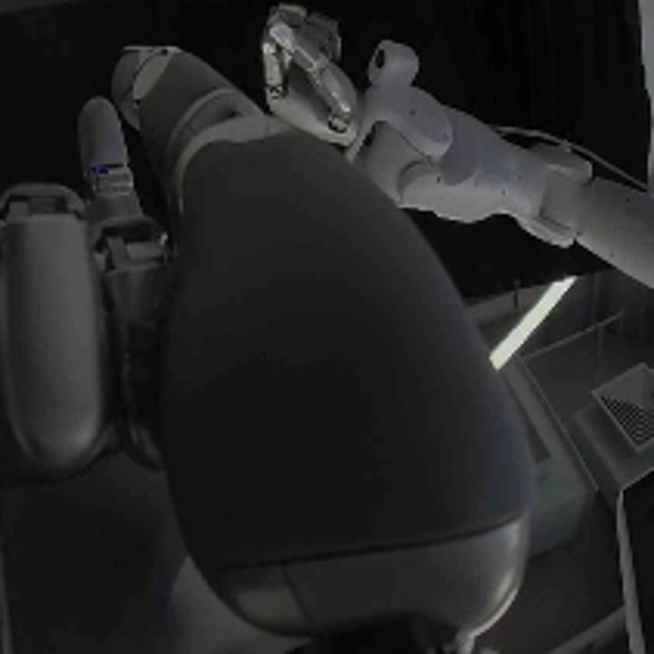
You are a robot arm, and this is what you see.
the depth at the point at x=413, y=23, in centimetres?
105.6 centimetres
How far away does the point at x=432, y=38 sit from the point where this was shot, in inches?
43.4 inches
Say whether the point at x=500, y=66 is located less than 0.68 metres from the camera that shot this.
nope
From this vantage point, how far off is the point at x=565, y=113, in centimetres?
131.9 centimetres
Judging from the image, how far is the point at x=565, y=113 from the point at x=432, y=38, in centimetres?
59.1 centimetres
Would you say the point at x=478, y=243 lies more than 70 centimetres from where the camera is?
yep
